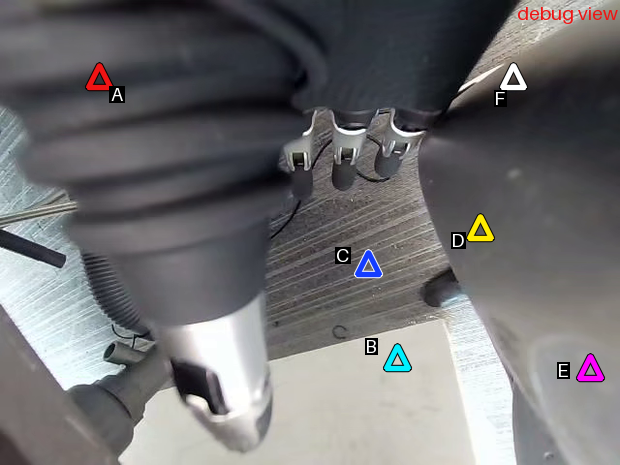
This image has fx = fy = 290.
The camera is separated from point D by 3 inches.
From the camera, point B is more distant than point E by 21 inches.
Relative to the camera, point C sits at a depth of 26 inches.
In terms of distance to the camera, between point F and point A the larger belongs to point F.
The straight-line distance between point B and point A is 26 inches.
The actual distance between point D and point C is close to 23 inches.
